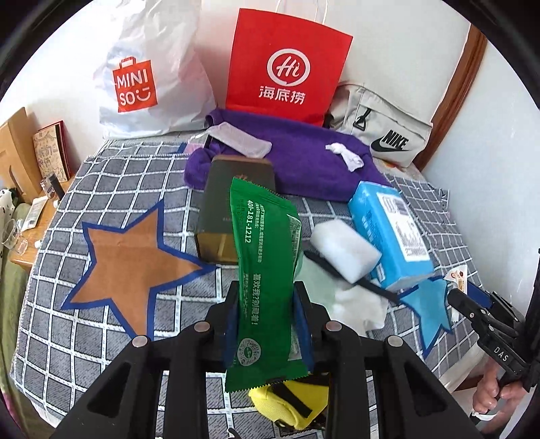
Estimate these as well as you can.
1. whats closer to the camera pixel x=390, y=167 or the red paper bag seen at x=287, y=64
red paper bag seen at x=287, y=64
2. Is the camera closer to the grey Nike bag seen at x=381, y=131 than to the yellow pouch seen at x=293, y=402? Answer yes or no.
no
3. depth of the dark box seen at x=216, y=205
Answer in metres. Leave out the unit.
0.196
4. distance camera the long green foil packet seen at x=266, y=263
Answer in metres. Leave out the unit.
0.112
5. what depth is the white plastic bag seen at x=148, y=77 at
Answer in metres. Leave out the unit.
0.219
